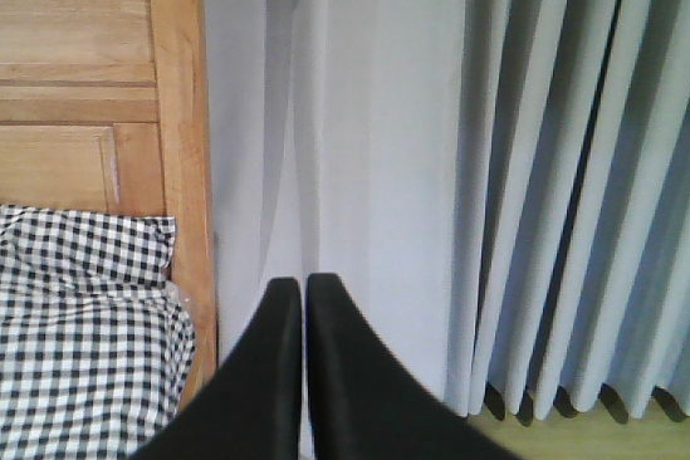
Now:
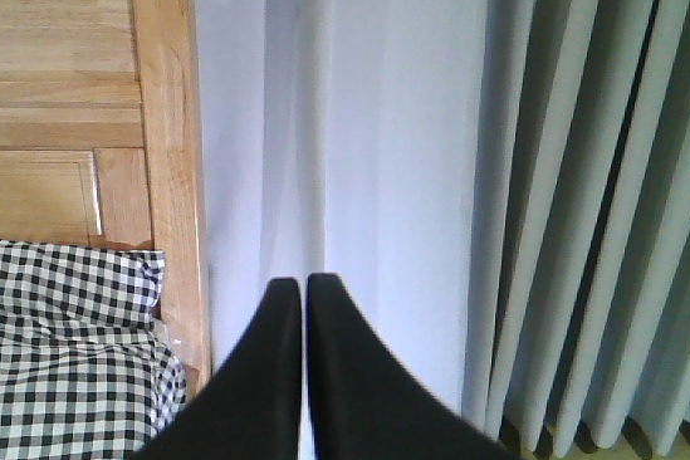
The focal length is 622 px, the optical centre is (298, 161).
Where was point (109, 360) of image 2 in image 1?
[128, 308]
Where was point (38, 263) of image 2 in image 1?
[62, 227]
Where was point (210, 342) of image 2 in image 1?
[216, 302]
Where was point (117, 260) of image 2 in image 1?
[133, 226]
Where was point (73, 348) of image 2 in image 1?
[95, 299]
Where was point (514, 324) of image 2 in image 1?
[496, 293]
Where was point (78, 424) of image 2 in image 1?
[102, 360]
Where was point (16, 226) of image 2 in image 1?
[42, 194]
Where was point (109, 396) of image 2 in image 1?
[129, 338]
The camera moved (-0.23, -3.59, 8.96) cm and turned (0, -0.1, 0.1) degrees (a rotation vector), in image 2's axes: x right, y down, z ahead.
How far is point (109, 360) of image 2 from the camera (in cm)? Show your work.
Match in image 1: (128, 308)
Lens distortion: small
With the camera's turn undone = (128, 308) rotated by (0, 0.1, -0.1) degrees = (129, 308)
Shift in y = 308 - 360 = -52 px
Pixels from centre = 308 - 161 = 147 px
Depth = (focal length * move down - pixels from centre * move ahead) / shift = (622 * (-3.59) - 147 * 8.96) / (-52) = (-2232.98 - 1317.12) / (-52) = -3550.1 / (-52) = 68.3 cm
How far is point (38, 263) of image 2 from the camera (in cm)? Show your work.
Match in image 1: (62, 227)
Lens distortion: small
With the camera's turn undone = (62, 227) rotated by (0, 0.1, -0.1) degrees = (63, 227)
Shift in y = 227 - 263 = -36 px
Pixels from centre = 227 - 161 = 66 px
Depth = (focal length * move down - pixels from centre * move ahead) / shift = (622 * (-3.59) - 66 * 8.96) / (-36) = (-2232.98 - 591.36) / (-36) = -2824.34 / (-36) = 78.5 cm
